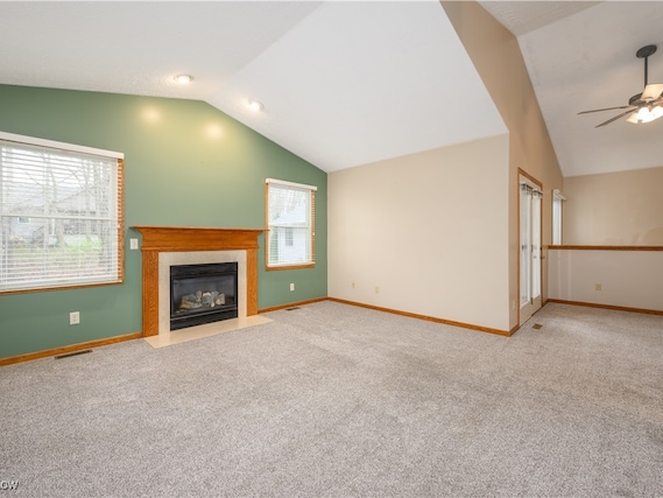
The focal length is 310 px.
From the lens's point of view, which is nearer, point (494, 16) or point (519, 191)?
point (494, 16)

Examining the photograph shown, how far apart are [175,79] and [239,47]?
96 centimetres

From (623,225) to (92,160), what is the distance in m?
8.90

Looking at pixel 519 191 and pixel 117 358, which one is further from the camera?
pixel 519 191

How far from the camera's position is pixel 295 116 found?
420 cm

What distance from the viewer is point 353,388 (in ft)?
7.97

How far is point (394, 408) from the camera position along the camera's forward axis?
2.15 m

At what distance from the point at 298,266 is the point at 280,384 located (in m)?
2.98

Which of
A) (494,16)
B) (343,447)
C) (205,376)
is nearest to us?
(343,447)

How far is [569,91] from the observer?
15.2 feet

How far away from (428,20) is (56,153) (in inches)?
146

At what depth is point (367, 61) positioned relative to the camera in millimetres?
3027

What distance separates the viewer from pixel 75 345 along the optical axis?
320cm

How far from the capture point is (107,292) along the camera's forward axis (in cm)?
342

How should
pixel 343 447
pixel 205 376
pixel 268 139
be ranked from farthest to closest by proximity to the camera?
pixel 268 139 > pixel 205 376 > pixel 343 447

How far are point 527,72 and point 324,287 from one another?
14.8 ft

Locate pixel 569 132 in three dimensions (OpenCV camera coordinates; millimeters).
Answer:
(4148, -2036, 5503)

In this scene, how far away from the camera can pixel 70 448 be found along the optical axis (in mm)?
1713

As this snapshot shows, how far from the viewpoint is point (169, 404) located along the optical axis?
7.19 feet

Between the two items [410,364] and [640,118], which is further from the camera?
[640,118]

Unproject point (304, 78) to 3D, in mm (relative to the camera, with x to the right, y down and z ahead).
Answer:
(-302, -1883, 3433)

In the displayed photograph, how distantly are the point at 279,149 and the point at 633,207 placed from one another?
6841 mm

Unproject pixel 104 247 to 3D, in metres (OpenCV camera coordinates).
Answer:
(-2.53, -0.01, 3.41)
